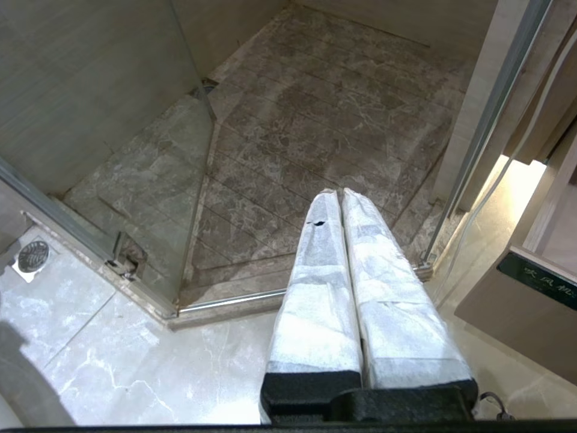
Which one is deeper in the image, the small dark label at [548, 288] or the spot at [528, 313]? the spot at [528, 313]
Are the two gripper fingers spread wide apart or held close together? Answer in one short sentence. The two gripper fingers are held close together.
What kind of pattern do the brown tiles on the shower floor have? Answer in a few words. Marbled, with pale veins
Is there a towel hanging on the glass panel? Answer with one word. No
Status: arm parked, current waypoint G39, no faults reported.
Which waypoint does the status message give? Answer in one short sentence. The current waypoint is G39.
